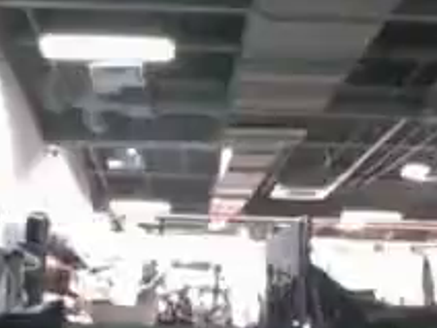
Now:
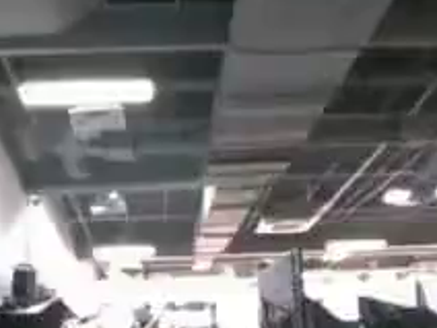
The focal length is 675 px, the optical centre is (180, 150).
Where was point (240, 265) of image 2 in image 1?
[254, 227]
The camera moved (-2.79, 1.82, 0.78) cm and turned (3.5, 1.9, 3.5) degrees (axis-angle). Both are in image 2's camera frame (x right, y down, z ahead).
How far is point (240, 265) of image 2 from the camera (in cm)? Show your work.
Same point in image 1: (254, 227)
Lens distortion: small
Without the rotation = (254, 227) rotated by (-3.5, -1.9, -3.5) degrees = (238, 265)
Shift in x = 238 - 240 = -2 px, too small to triangulate
Depth by eye ~ 417.7 cm
